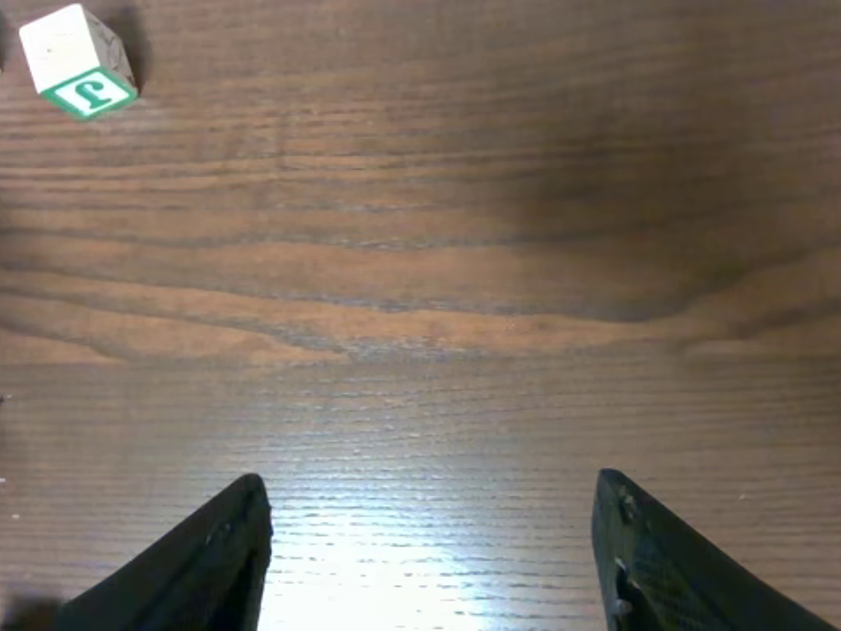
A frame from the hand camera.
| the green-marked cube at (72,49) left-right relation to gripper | Left. |
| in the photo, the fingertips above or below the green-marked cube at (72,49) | Below. |
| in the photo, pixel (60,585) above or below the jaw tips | Below. |
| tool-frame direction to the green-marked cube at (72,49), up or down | Up. |
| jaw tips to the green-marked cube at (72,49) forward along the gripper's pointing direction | 184 millimetres. |
